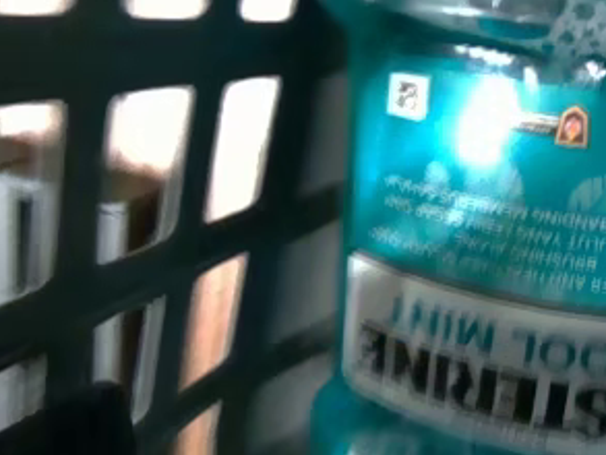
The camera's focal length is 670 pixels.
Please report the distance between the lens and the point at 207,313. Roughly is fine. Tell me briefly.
The range from the camera to the point at 207,313 is 13 cm.
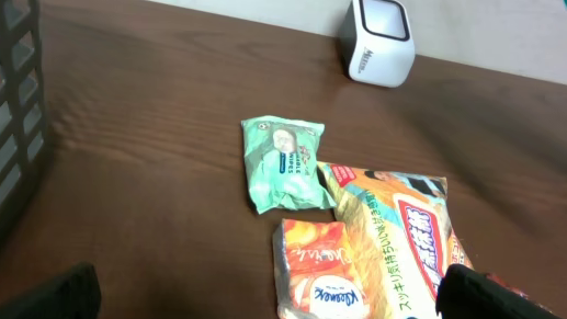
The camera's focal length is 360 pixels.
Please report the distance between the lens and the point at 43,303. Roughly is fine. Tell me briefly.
The range from the camera to the point at 43,303 is 7 cm.
